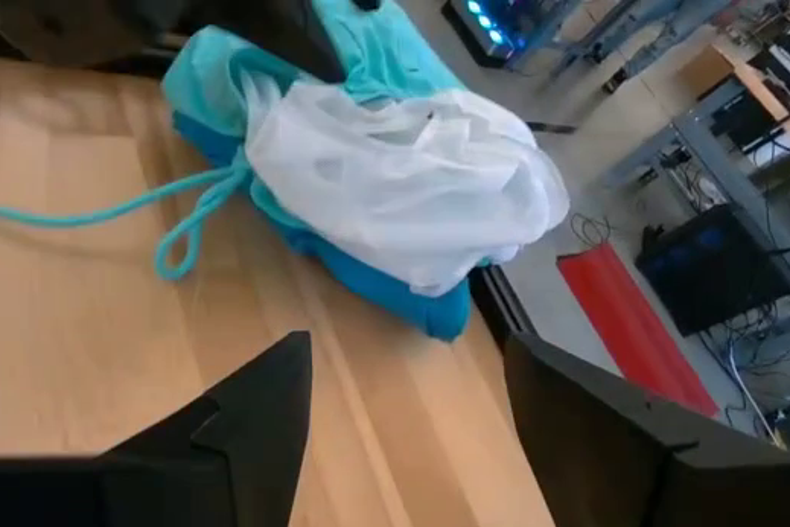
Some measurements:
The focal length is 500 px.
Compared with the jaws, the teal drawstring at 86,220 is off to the left.
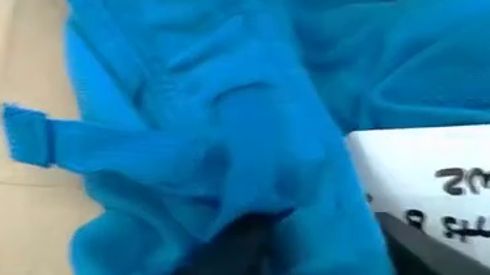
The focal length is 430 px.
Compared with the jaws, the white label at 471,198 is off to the right.
